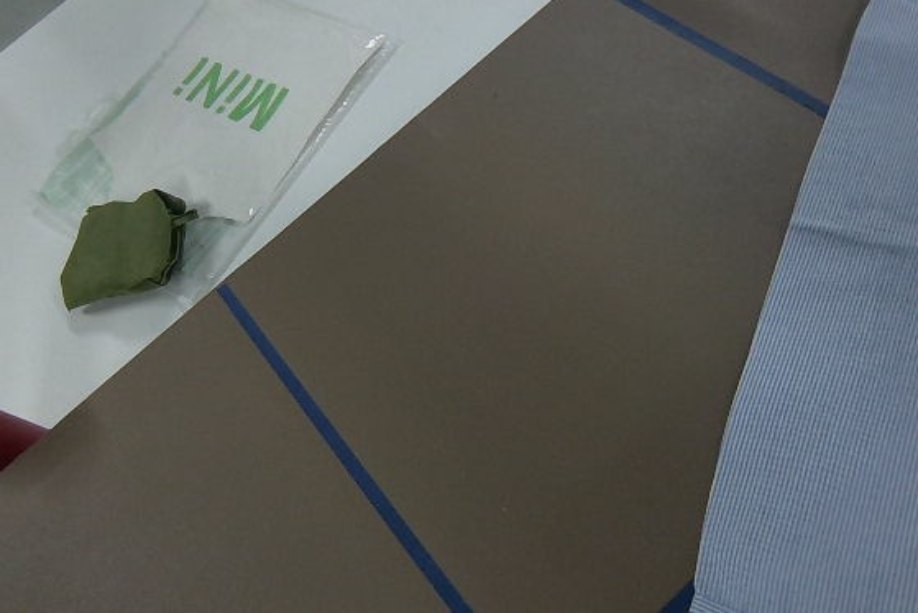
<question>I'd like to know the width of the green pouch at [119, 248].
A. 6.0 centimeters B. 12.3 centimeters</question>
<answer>B</answer>
